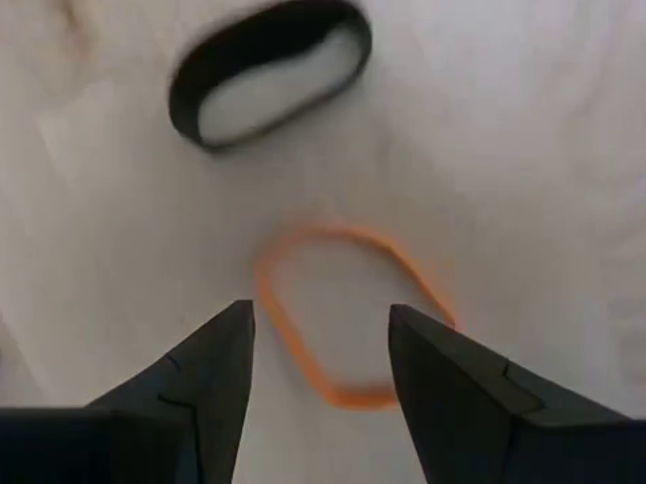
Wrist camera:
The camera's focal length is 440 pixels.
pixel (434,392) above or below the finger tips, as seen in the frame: Below.
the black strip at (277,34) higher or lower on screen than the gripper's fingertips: Higher.
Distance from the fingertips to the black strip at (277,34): 72 mm.
